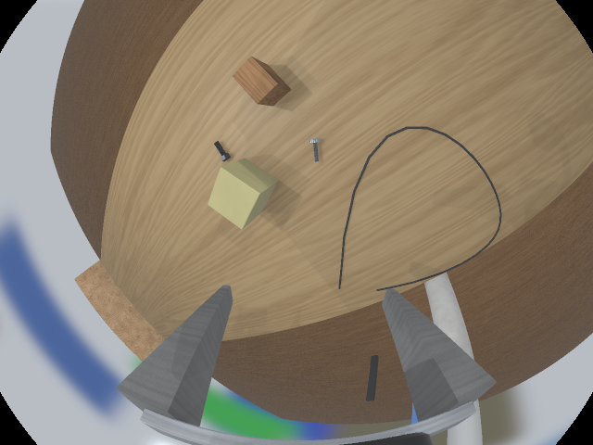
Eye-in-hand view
Prompt: Looking at the image, does the bolt at x=221, y=151 sit to the right of the end effector?
Response: no

Prompt: For the hand to aim right at the block at x=260, y=82, up or down according to its camera?
Response: up

Prompt: Relative to the gripper, how far over to the left or right is the cube at x=241, y=192? Roughly is fine. Don't use digits.
Response: left: seven centimetres

Prompt: The surface at x=246, y=121 sideways from the fingers: how far? Roughly is fine. Don't use digits.
Response: left: seven centimetres

Prompt: Give the lateral move that would center the gripper on the block at x=260, y=82. Roughly is fine. Don't use digits.
Response: left: five centimetres

